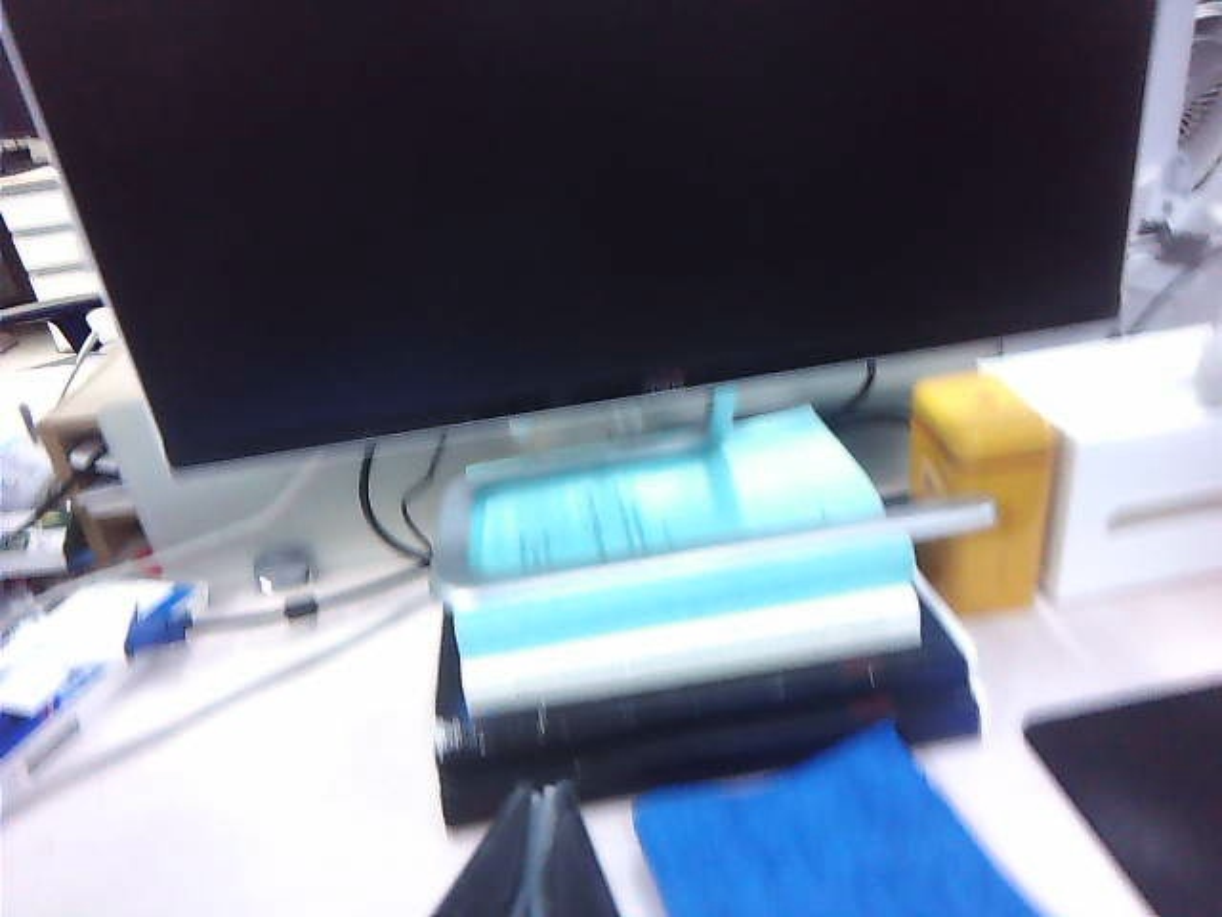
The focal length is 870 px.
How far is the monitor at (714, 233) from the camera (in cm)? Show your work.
True size ≈ 54.2 cm
Endpoints: (86, 233), (1127, 233)
Size in the image = 1127 − 86 = 1041 px
Distance from the camera = focal length × true size ÷ size in the image = 870 × 54.2 ÷ 1041 = 45.3 cm
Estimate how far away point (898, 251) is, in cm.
47.3
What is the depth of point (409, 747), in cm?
52.0
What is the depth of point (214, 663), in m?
0.613
